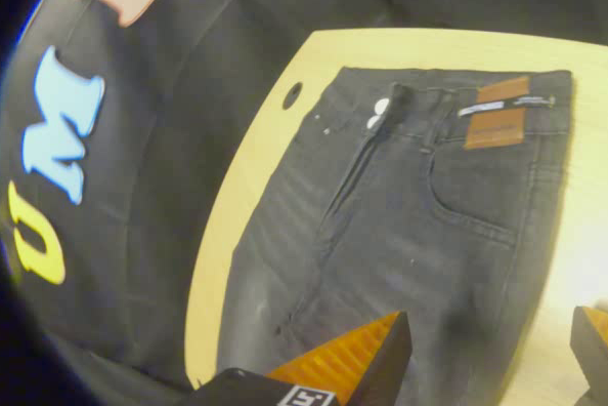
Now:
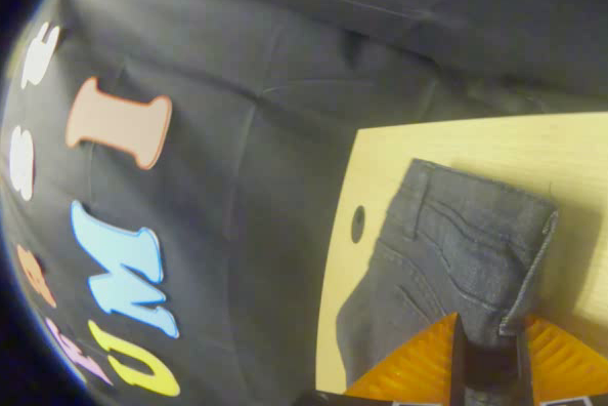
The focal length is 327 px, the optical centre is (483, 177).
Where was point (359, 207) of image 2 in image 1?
[297, 83]
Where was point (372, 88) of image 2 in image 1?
[332, 8]
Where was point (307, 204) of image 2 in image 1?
[240, 89]
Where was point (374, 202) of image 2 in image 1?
[305, 83]
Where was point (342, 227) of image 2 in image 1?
[273, 101]
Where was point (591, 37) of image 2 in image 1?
[519, 13]
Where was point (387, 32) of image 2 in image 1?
out of view
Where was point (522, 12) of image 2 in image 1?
out of view
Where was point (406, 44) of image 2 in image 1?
out of view
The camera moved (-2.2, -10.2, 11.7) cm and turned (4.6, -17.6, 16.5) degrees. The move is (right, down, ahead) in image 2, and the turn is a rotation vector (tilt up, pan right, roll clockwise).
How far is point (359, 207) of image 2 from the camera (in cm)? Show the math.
In image 1: (297, 83)
Lens distortion: too large to triangulate
Estimated depth ≈ 45.3 cm
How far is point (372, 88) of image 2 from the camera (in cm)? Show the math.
In image 1: (332, 8)
Lens distortion: too large to triangulate
Estimated depth ≈ 67.3 cm
